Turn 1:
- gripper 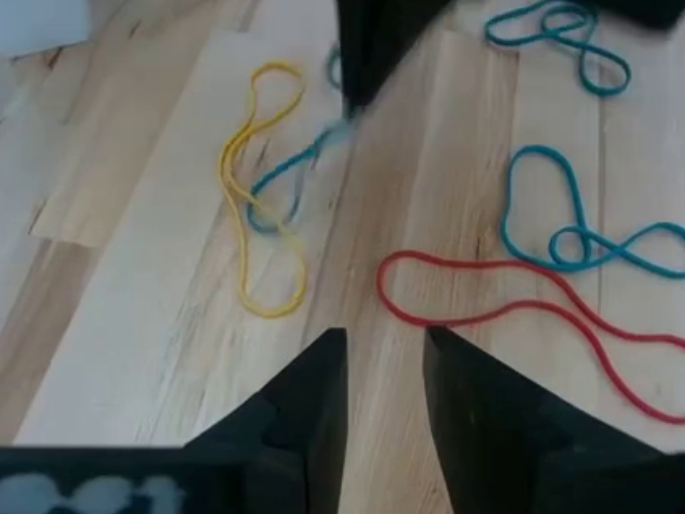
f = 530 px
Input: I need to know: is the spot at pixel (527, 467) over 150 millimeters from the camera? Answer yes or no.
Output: No
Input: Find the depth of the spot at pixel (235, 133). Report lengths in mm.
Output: ~270 millimeters
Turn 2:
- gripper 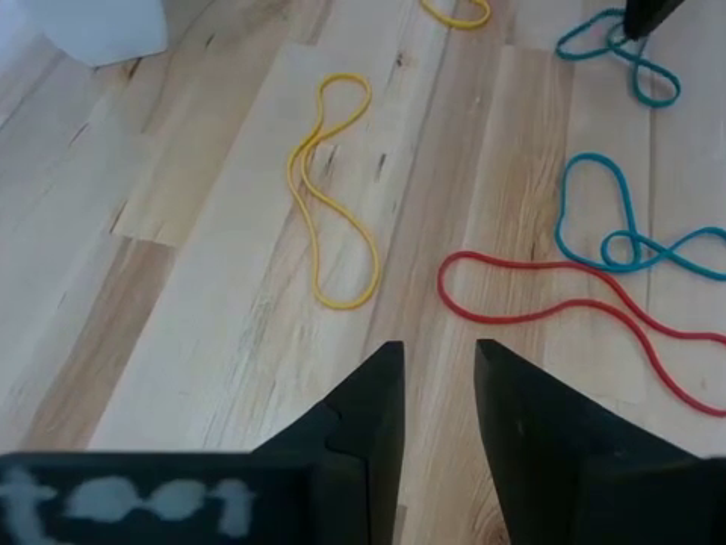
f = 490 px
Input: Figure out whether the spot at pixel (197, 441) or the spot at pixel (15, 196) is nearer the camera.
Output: The spot at pixel (197, 441)
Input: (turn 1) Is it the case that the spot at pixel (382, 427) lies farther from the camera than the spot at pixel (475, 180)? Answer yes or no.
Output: No
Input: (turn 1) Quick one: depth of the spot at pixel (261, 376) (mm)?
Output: ~213 millimeters
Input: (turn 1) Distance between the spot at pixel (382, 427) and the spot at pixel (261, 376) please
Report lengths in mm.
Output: ~52 millimeters
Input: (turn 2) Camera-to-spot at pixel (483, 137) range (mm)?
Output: ~263 millimeters
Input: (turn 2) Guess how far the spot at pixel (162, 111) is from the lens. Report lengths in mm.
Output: ~286 millimeters
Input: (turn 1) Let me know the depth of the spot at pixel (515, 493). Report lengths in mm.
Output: ~64 millimeters
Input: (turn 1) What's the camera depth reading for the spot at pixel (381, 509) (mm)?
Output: ~190 millimeters
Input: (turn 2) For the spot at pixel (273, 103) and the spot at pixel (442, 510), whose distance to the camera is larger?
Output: The spot at pixel (273, 103)
